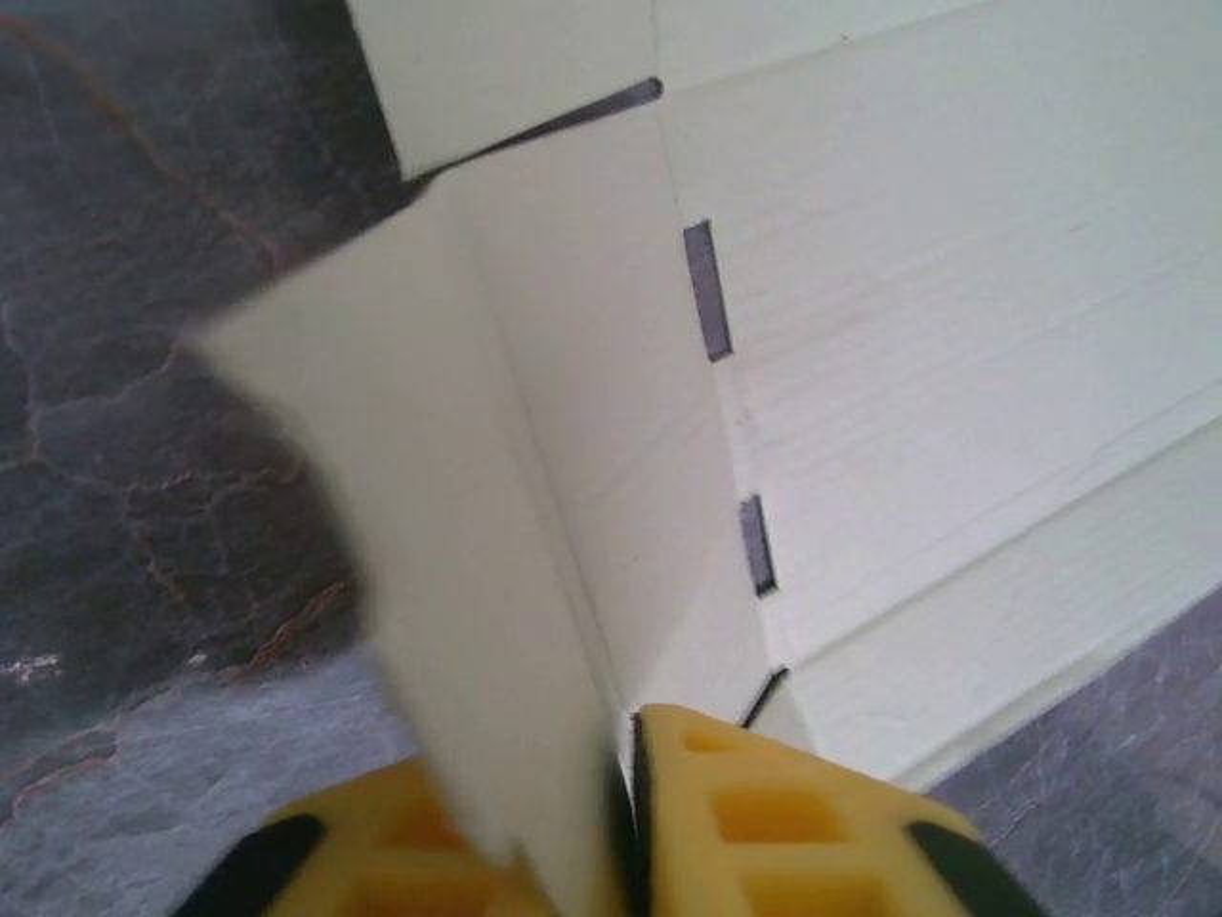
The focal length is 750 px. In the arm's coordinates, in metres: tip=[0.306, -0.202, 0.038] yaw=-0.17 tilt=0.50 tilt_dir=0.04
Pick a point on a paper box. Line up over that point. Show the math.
Paper box: pixel (955, 323)
Where the gripper would land: (538, 644)
Offset right in the image ≈ 0.083 m
Offset up in the image ≈ 0.040 m
Image right, in the arm's axes = (cos(yaw), sin(yaw)) = (cos(-0.17), sin(-0.17)) = (0.986, -0.169)
Image up, in the arm's axes = (-sin(yaw), cos(yaw)) = (0.169, 0.986)
Move = offset right × image right + offset up × image up = 0.083 × (0.986, -0.169) + 0.040 × (0.169, 0.986) = (0.089, 0.025) m
New position = tip + move = (0.306, -0.202) + (0.089, 0.025) = (0.395, -0.177) m
Distance to move = √(0.089² + 0.025²) = 0.092 m
Lined up already (within 0.02 m)? 0.092 ≥ 0.02, so no
